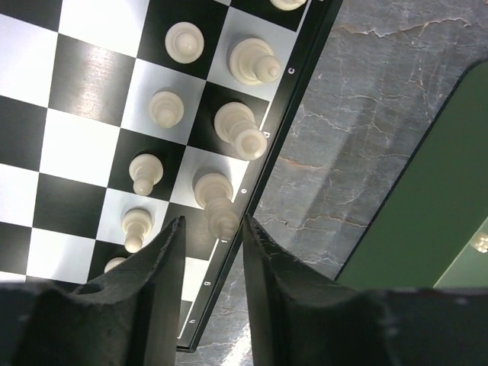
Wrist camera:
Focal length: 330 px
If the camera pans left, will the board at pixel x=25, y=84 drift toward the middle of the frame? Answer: yes
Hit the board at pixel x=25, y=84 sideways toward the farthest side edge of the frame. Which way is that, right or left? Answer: right
